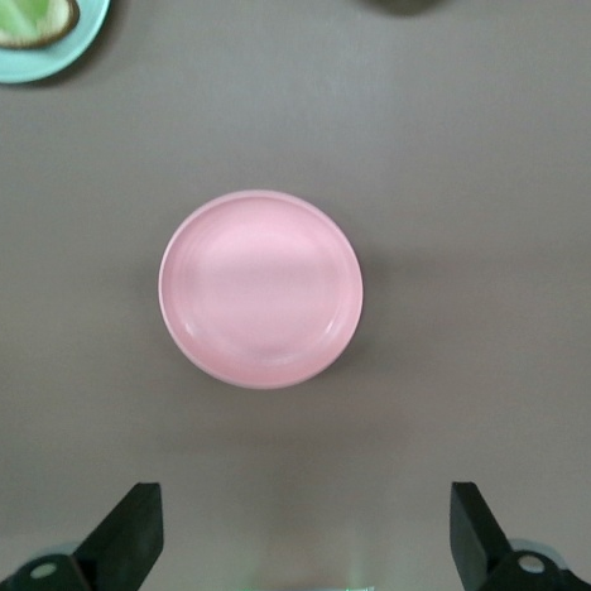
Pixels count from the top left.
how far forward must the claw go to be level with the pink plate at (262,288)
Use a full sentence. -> To be level with the pink plate at (262,288), the gripper must still advance 0.336 meters.
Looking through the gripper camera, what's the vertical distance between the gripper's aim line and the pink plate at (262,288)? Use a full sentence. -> Measured in the wrist cam image, the pink plate at (262,288)'s vertical distance from the end effector's aim line is 0.053 meters up.
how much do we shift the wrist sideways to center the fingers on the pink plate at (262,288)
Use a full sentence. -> For the fingers to line up with the pink plate at (262,288), the hand should shift 0.067 meters left.
